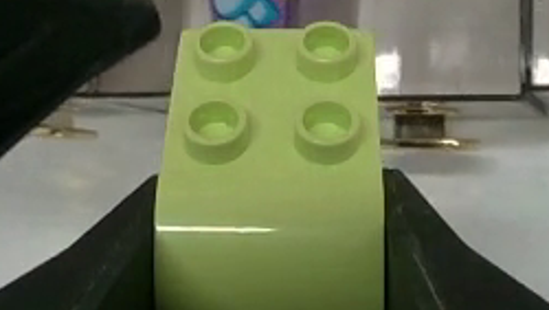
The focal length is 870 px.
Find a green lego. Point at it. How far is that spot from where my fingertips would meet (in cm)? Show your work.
Where the fingertips would meet: pixel (279, 191), depth ≈ 14.9 cm
Green lego: pixel (269, 209), depth ≈ 11.9 cm
Forward = object depth − fingertip depth = 11.9 − 14.9 = -3.0 cm
Right of the fingertips ≈ 0.0 cm
Down from the fingertips ≈ -0.1 cm
Total distance = √(forward² + right² + down²) = √((-3.0)² + 0.0² + (-0.1)²) = 3.0 cm
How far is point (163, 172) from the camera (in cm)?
12.4
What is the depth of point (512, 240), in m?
0.318
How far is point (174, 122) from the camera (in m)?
0.130
